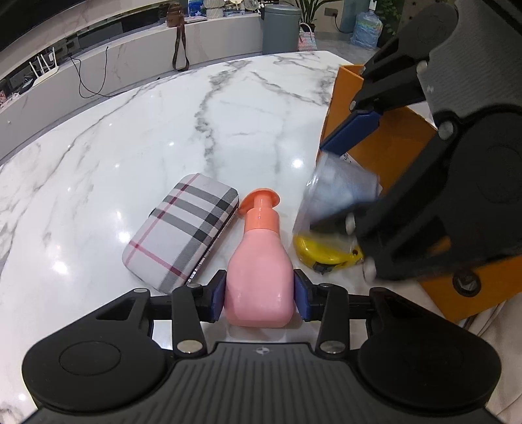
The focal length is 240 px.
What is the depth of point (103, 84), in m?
1.084
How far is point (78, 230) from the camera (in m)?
0.195
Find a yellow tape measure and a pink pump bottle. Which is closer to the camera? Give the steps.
Yellow tape measure: at (326, 252), depth: about 17.2 cm
Pink pump bottle: at (259, 277), depth: about 13.1 cm
Comparison: 13.1 < 17.2
Answer: pink pump bottle
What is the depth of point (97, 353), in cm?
4.7
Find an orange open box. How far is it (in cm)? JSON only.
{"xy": [391, 143], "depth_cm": 14.9}
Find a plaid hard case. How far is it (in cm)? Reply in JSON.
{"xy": [183, 231], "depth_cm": 17.6}
